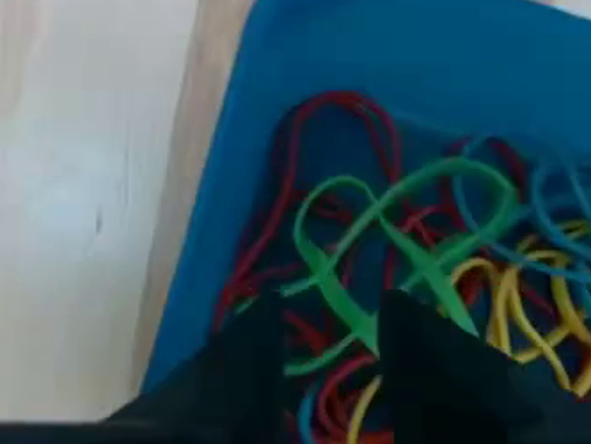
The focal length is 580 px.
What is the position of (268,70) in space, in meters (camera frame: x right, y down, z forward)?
(-0.007, -0.042, 0.158)

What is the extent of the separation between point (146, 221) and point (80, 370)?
4.5 cm

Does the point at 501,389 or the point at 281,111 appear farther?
the point at 281,111

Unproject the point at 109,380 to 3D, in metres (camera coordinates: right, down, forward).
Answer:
(-0.051, 0.044, 0.157)

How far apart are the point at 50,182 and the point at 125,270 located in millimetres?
32

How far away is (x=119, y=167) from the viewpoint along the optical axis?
15.8cm

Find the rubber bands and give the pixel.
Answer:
(547, 283)

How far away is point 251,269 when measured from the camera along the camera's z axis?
0.515 ft

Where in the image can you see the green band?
(373, 233)

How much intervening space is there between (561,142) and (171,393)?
0.134 m

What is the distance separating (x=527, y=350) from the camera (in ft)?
0.510

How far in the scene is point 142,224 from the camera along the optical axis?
6.25 inches

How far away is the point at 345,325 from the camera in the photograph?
158mm

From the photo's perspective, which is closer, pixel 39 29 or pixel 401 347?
pixel 401 347

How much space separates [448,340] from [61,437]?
0.061 m

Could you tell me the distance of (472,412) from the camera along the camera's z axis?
68mm

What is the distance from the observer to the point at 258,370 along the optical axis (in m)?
0.074

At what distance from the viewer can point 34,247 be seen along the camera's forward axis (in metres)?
0.156

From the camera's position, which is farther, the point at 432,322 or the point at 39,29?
the point at 39,29
